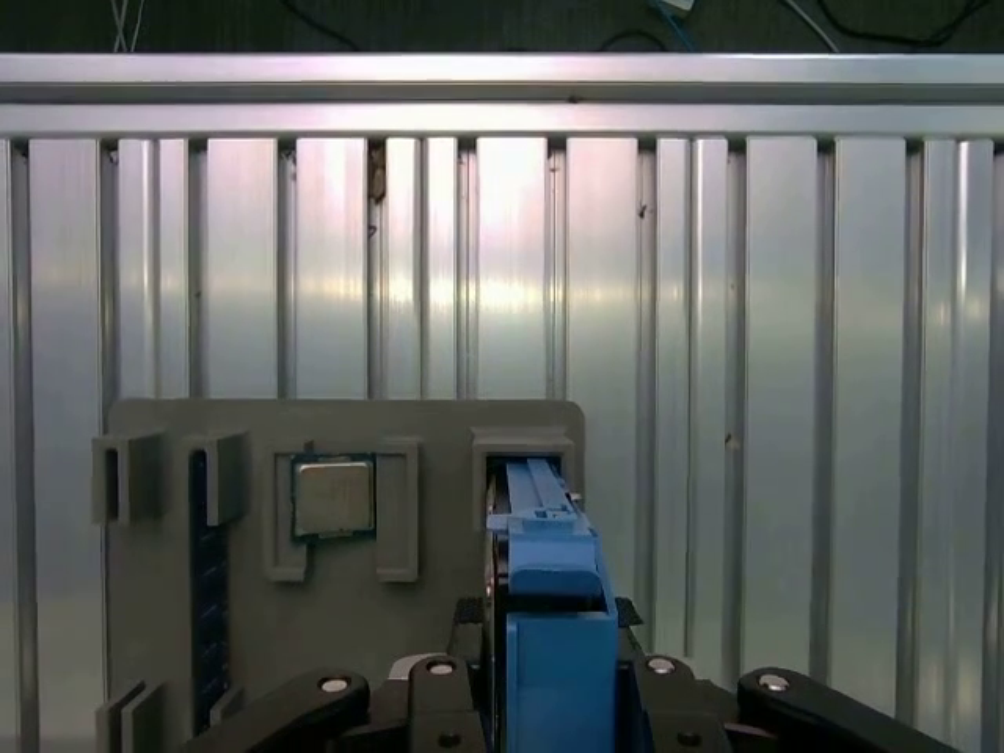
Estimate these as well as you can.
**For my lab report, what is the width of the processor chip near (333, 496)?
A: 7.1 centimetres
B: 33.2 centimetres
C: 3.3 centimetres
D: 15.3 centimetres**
C: 3.3 centimetres

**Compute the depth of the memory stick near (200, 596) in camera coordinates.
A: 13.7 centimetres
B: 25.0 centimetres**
B: 25.0 centimetres

